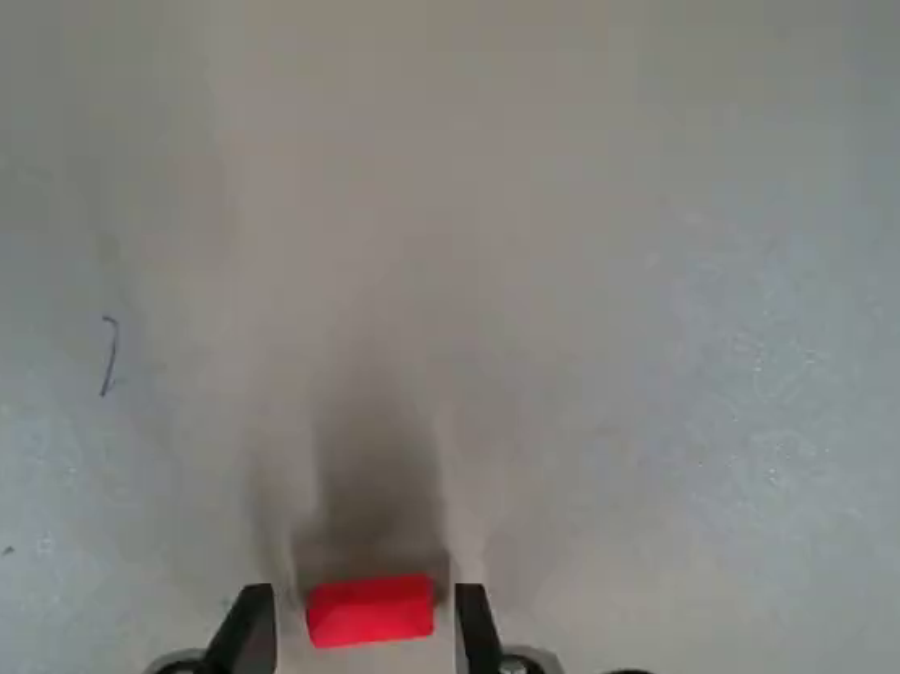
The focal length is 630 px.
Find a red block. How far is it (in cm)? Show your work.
Location: (377, 608)
Edges: (306, 618), (432, 604)
Size in pixels = √((432 − 306)² + (618 − 604)²) = 127 px
Actual size ≈ 3.2 cm
Depth = focal length × actual size / size in pixels = 630 × 3.2 / 127 = 15.9 cm
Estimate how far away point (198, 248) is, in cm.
15.1
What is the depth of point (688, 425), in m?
0.159
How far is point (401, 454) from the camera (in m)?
0.161
